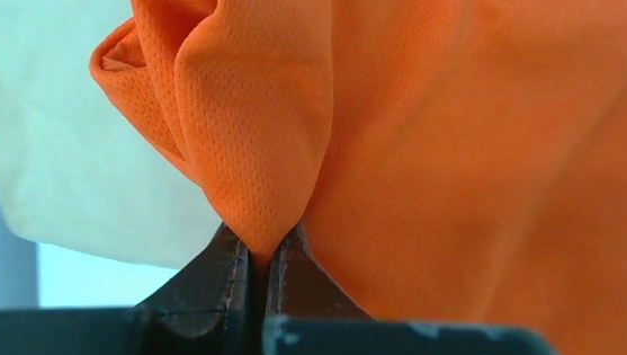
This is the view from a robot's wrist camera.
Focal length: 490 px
camera depth of the orange t-shirt at pixel x=486, y=116:
173 millimetres
camera depth of the spot at pixel x=124, y=266:
362 millimetres
camera depth of the spot at pixel x=453, y=47:
166 millimetres
